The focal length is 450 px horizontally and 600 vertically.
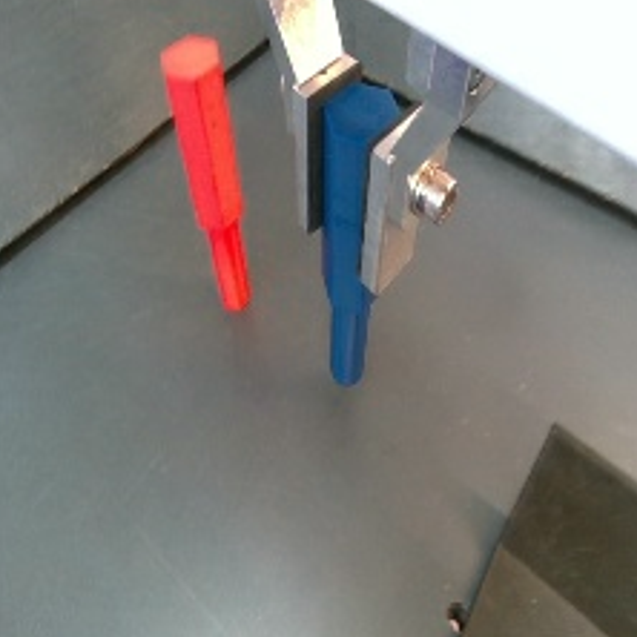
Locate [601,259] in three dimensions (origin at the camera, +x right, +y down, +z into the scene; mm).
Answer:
(157, -24, 245)

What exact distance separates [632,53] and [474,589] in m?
0.153

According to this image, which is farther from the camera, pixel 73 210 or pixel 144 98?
pixel 144 98

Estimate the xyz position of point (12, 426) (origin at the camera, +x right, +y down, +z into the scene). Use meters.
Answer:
(-0.142, 0.038, 0.208)

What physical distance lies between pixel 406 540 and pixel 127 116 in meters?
0.259

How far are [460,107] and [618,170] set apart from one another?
0.705 ft

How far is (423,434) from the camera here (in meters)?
0.199

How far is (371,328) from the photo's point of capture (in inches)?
8.98

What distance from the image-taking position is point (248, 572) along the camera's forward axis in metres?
0.174

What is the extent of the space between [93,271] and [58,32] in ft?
0.377

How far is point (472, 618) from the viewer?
0.515 feet

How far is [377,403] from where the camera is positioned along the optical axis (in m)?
0.208

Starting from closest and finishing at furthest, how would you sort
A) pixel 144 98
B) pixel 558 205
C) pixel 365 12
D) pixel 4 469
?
1. pixel 4 469
2. pixel 558 205
3. pixel 144 98
4. pixel 365 12

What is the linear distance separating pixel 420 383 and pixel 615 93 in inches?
6.28

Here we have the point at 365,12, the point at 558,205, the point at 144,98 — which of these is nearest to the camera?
the point at 558,205

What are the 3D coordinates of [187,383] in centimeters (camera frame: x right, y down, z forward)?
(-6.3, 2.3, 21.6)

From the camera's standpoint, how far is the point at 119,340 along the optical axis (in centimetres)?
23.0

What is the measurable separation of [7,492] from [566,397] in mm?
251

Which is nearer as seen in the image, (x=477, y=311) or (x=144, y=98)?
(x=477, y=311)

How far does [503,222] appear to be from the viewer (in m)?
0.262

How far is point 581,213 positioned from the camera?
0.864 feet

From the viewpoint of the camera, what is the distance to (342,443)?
199 mm

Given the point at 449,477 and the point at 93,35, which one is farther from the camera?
the point at 93,35
